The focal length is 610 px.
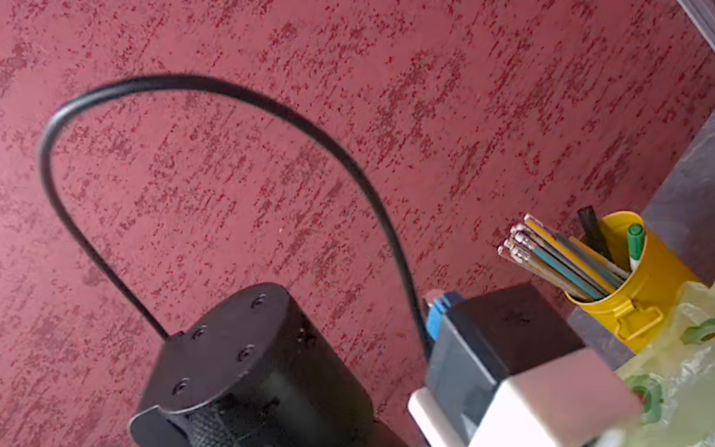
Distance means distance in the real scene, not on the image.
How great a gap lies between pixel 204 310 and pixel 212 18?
265 mm

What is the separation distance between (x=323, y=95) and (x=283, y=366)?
0.471 meters

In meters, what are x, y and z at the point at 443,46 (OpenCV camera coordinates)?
(0.095, -0.168, 0.658)

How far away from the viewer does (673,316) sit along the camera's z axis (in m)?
0.483

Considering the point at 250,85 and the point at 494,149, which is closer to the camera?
the point at 250,85

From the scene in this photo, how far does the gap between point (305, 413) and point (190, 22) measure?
1.575 ft

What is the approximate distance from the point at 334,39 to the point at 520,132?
22.6 cm

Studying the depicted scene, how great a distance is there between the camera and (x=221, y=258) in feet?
2.143

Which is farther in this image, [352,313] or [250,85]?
[352,313]

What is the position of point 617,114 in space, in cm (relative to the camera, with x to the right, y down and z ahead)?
(31.4, -12.0, 71.3)

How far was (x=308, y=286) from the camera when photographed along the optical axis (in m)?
0.678

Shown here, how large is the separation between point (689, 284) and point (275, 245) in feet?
1.340

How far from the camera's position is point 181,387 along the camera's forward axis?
21.7 cm

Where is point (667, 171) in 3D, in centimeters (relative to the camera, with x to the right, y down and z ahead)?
(40.0, -6.1, 74.5)

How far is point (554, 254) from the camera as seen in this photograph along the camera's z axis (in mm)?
519

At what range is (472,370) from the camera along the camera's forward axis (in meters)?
0.138

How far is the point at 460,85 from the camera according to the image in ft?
2.193

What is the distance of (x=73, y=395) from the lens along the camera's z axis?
651 mm

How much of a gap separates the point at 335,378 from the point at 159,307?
1.570 ft

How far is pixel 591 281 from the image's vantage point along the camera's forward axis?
51.7 centimetres
